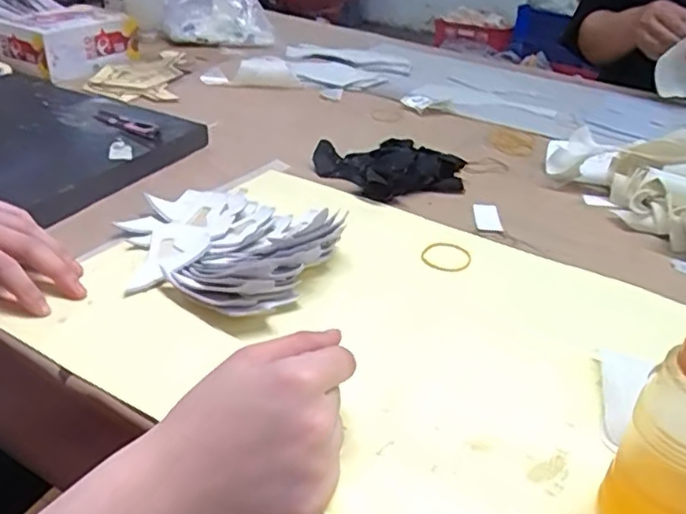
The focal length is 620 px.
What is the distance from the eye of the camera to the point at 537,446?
0.345m

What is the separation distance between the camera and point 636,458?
28.0 cm

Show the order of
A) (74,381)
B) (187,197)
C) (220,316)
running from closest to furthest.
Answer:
(74,381) < (220,316) < (187,197)

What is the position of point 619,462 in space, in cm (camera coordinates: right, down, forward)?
(12.9, 9.6, 29.0)

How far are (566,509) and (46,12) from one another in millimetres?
875

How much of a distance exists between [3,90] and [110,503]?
60.9cm

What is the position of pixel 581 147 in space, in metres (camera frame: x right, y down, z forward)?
(0.239, -0.110, 0.620)

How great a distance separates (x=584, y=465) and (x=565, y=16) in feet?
7.354

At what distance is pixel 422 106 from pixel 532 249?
0.356 metres

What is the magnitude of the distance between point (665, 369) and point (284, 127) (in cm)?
59.0

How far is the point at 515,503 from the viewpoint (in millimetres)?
314

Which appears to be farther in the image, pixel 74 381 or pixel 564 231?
pixel 564 231

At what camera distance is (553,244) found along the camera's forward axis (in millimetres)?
536

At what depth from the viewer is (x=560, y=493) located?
322 mm

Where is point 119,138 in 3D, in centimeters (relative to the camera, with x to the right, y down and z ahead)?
(-21.9, -11.6, 61.3)

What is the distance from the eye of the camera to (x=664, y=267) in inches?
20.31

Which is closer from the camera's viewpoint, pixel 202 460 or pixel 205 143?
pixel 202 460

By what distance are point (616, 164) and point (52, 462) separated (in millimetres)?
570

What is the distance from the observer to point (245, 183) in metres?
0.617

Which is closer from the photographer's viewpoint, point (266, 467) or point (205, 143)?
point (266, 467)

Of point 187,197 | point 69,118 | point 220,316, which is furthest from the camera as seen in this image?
point 69,118

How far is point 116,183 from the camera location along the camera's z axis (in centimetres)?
57.9

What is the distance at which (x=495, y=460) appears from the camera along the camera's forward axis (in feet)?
1.097
